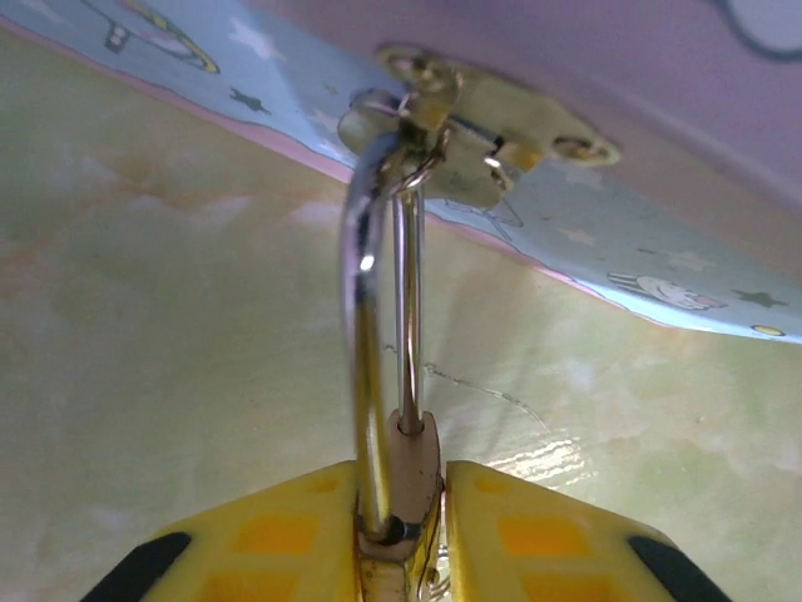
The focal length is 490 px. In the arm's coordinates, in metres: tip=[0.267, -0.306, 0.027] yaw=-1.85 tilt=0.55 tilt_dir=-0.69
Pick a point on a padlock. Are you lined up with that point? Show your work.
Padlock: pixel (405, 483)
Where the gripper would land: (406, 454)
Gap right in the image: about -0.005 m
Gap up in the image: about 0.002 m
Image right, in the arm's axes = (cos(yaw), sin(yaw)) = (cos(-1.85), sin(-1.85)) = (-0.276, -0.961)
Image up, in the arm's axes = (-sin(yaw), cos(yaw)) = (0.961, -0.276)
Move = gap right * image right + gap up * image up = -0.005 * (-0.276, -0.961) + 0.002 * (0.961, -0.276) = (0.003, 0.004) m
New position = tip + move = (0.267, -0.306) + (0.003, 0.004) = (0.270, -0.302) m
Distance to move = sqrt(0.003^2 + 0.004^2) = 0.005 m
Lined up (within 0.02 m)? 0.005 < 0.02, so yes
